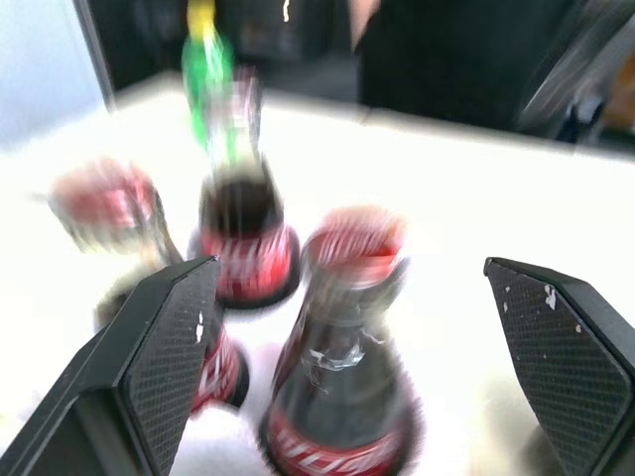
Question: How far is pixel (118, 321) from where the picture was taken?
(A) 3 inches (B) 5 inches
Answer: A

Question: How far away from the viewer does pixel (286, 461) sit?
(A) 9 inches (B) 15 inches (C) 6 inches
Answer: C

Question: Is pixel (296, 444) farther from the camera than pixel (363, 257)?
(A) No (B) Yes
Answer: B

